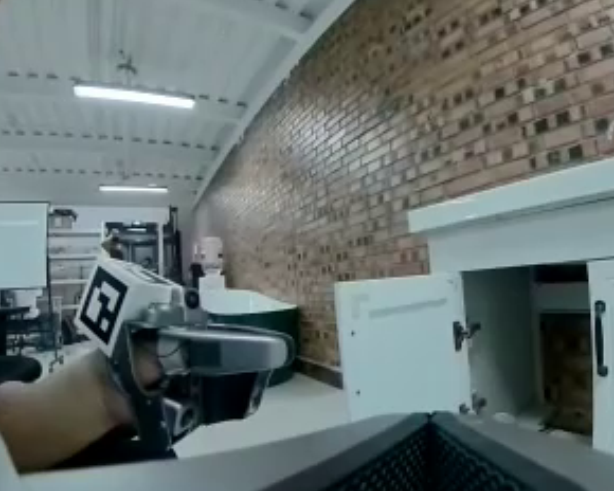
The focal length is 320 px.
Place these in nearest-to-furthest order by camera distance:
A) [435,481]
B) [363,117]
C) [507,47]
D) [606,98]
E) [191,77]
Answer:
[435,481] < [606,98] < [507,47] < [363,117] < [191,77]

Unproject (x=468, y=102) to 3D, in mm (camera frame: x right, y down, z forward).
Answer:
(591, -576, 1076)

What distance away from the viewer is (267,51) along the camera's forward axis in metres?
2.978

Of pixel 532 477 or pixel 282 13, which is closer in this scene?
pixel 532 477

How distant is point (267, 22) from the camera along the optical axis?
7.954 ft

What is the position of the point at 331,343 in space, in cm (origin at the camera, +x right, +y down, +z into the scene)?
(13.5, 62.6, 202.4)

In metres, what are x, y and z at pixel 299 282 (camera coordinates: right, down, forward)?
(-0.059, 0.272, 2.438)

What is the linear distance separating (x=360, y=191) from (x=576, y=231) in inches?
54.95

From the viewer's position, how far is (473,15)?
41.09 inches

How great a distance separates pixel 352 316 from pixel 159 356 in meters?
0.300

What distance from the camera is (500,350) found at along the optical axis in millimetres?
722

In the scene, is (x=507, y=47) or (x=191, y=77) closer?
(x=507, y=47)

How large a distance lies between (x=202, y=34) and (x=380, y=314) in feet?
10.676

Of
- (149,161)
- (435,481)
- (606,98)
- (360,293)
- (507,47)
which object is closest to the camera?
(435,481)

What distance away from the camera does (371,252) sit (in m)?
1.635

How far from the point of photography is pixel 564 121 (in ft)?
2.384

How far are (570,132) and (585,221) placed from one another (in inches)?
23.13

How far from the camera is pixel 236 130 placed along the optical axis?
13.591ft

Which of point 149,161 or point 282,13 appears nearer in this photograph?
point 282,13

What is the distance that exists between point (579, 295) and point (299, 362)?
2093mm

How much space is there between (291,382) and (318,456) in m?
2.317

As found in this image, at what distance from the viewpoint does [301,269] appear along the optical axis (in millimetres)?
2398

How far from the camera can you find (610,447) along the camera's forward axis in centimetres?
29.5
